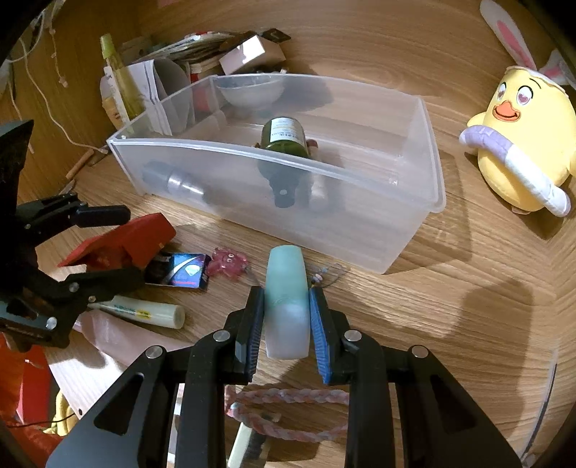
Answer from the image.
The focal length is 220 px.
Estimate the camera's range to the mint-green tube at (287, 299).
Its depth is about 11.2 centimetres.
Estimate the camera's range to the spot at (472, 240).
Its depth is about 14.3 centimetres.
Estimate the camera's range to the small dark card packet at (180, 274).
Its depth is about 14.1 centimetres.
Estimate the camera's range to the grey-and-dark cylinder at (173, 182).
Its depth is about 16.0 centimetres.
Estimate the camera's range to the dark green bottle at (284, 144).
Its depth is about 15.6 centimetres.
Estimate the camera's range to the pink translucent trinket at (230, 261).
Its depth is about 15.1 centimetres.
